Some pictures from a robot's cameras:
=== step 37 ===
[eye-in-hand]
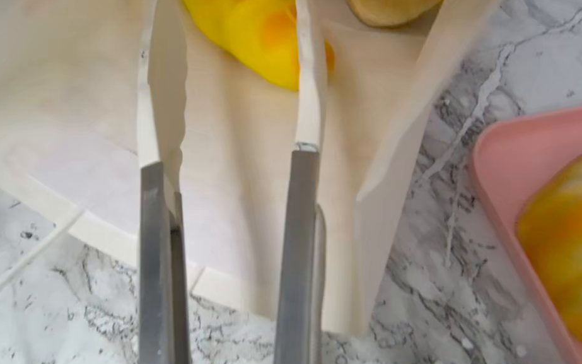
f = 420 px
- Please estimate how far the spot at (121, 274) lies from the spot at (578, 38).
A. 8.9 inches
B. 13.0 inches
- B
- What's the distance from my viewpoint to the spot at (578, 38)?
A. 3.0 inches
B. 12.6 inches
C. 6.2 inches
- B
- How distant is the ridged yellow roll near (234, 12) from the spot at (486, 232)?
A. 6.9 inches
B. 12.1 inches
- A
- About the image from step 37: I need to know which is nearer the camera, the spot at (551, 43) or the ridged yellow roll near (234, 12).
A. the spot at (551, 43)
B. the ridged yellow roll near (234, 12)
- B
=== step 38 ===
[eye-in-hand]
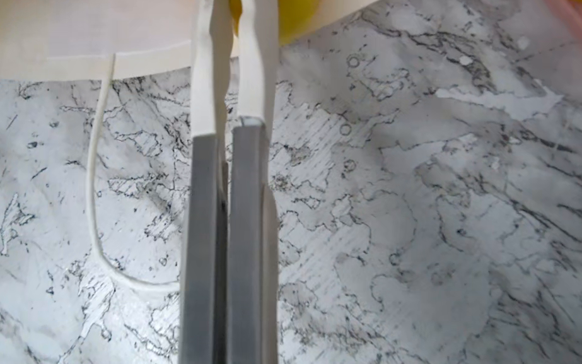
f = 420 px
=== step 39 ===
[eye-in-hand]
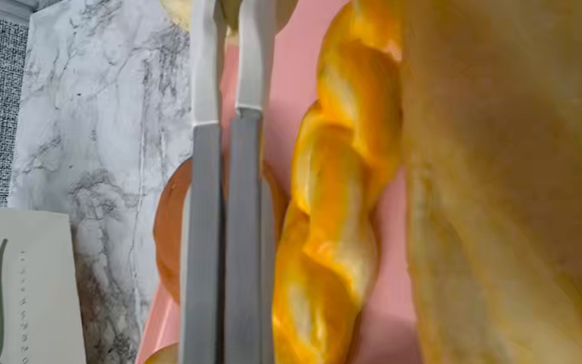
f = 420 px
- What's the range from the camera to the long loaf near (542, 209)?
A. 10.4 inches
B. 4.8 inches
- B
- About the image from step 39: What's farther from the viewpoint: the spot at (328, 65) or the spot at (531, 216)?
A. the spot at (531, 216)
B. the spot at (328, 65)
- B
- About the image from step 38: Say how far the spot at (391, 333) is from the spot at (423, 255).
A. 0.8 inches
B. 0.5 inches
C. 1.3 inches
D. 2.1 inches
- C
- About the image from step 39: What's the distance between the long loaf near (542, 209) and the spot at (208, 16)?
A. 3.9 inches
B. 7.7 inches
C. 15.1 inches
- A
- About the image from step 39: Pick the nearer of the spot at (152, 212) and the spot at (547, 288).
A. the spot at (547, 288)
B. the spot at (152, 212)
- A
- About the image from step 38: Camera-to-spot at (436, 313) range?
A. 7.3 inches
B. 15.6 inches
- A
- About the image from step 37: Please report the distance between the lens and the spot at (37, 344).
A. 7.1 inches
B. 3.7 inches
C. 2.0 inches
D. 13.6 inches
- A
